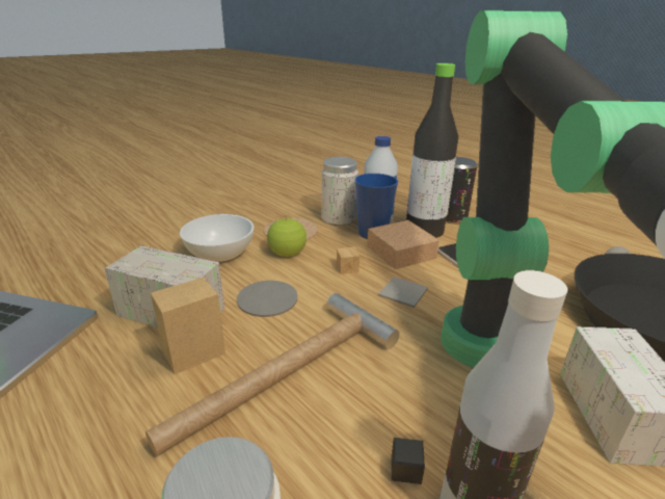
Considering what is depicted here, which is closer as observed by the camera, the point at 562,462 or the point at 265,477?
the point at 265,477

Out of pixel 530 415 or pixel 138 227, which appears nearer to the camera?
pixel 530 415

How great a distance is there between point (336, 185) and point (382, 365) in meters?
0.398

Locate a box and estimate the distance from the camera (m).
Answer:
[402, 244], 0.726 m

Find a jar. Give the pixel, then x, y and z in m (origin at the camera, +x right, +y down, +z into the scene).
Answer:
(339, 190), at (0.013, -0.111, 0.830)

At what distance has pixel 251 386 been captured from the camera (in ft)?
1.538

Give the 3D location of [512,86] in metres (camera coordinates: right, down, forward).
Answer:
(0.178, -0.161, 0.433)

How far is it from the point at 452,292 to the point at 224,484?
1.569 feet

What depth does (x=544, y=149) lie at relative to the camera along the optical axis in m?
1.394

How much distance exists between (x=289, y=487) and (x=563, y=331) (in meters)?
0.417

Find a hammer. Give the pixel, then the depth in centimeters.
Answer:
(272, 372), 48.5 centimeters

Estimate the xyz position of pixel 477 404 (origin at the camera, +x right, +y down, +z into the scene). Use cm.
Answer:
(9.9, 10.6, 29.9)

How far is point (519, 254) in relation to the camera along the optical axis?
461 mm

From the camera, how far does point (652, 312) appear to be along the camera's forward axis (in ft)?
2.054

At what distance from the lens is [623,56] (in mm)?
2211

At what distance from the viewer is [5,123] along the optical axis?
158.6cm

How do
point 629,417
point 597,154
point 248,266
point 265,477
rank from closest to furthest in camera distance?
point 265,477
point 597,154
point 629,417
point 248,266

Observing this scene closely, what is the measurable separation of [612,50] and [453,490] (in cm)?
261.0

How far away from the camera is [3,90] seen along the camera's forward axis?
2182 millimetres

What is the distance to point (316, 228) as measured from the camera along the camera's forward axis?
2.793 feet

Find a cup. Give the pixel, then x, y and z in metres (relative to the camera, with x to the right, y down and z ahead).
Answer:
[374,201], at (0.074, -0.085, 0.772)
